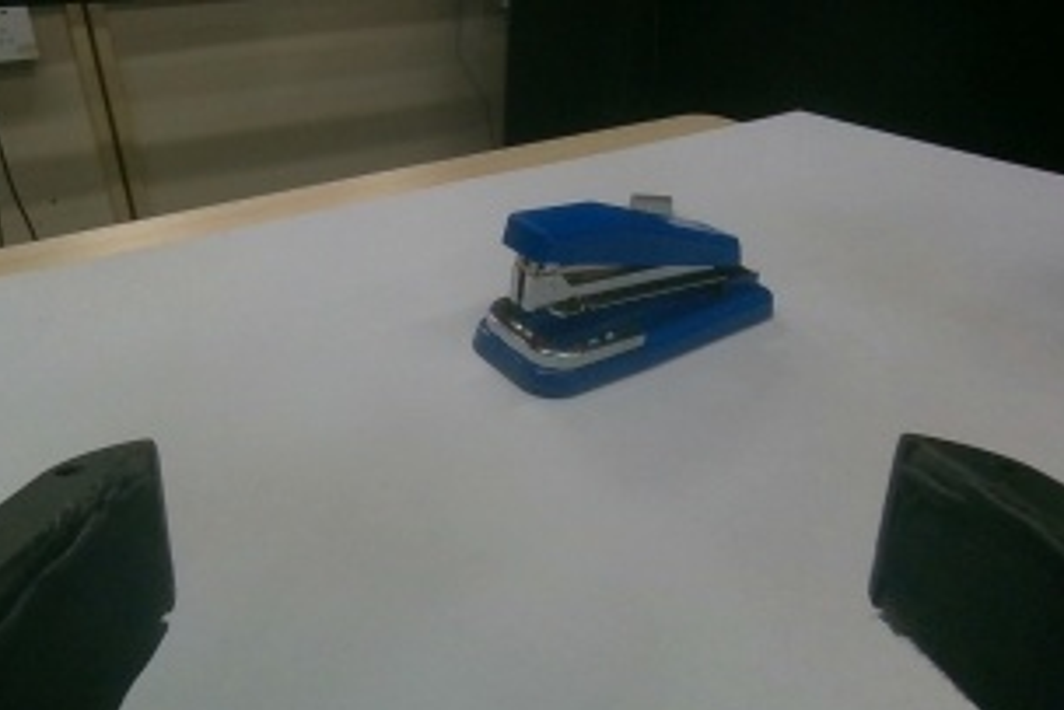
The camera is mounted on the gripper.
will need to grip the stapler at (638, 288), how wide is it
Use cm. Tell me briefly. About 6.8 cm.
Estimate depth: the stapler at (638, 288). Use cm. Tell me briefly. Depth: 30.7 cm.
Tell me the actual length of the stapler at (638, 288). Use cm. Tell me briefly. 11.5 cm or so.
